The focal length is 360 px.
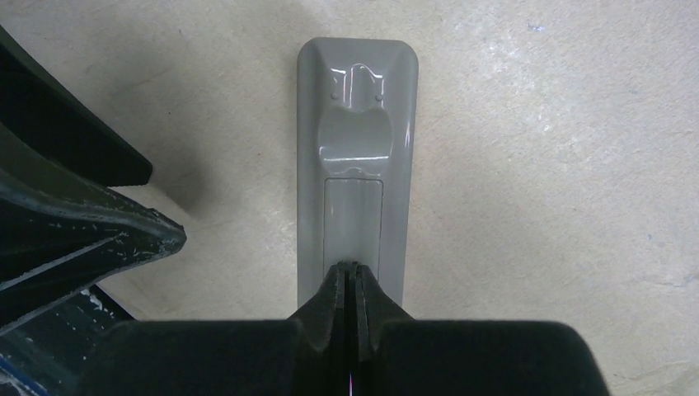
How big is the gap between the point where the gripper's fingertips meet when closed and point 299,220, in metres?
0.031

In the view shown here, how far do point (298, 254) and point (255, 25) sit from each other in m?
0.101

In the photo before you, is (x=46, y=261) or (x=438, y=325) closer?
(x=438, y=325)

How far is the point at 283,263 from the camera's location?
0.584 ft

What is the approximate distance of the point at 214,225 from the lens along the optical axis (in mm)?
173

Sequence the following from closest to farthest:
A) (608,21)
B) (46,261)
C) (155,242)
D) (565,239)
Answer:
(46,261) → (155,242) → (608,21) → (565,239)

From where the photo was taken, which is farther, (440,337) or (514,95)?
(514,95)

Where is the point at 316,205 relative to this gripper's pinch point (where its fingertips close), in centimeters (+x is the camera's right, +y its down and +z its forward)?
(-1.4, -2.5, 0.1)

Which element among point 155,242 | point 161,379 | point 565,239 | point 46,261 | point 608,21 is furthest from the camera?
point 565,239

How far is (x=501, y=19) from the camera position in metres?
0.153

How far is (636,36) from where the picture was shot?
155mm

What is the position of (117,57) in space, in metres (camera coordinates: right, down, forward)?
(-0.105, -0.064, 0.156)

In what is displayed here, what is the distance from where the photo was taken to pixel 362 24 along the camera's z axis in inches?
6.04

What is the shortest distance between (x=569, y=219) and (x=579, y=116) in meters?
0.049

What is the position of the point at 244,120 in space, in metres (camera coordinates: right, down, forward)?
(-0.051, -0.037, 0.162)

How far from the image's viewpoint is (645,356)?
0.192m

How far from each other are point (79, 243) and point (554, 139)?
19.0 cm

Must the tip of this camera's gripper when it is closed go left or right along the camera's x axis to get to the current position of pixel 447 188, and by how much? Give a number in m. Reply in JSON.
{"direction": "right", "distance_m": 0.045}

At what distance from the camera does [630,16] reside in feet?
0.504

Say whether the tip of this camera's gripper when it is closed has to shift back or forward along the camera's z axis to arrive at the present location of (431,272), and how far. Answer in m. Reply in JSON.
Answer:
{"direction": "forward", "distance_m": 0.031}

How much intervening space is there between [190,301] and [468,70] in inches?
6.89

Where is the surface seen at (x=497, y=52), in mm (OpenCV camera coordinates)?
(62, -66, 156)

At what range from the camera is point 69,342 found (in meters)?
0.184

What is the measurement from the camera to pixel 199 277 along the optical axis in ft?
0.589

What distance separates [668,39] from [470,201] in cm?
11.1

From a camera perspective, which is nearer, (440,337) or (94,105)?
(440,337)

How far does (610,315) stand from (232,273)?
197 millimetres
